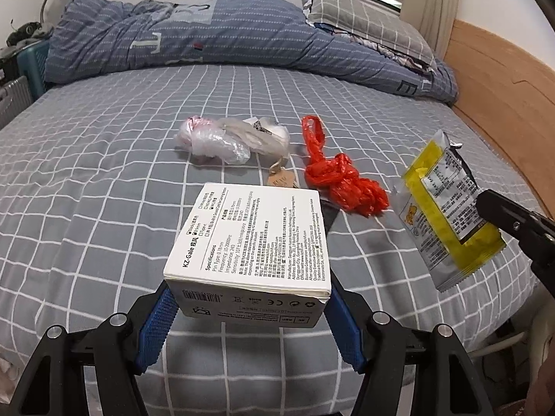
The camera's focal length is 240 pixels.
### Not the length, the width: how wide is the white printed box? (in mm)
68 millimetres

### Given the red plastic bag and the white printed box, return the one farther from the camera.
the red plastic bag

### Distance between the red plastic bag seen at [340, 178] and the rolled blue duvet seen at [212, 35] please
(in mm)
734 millimetres

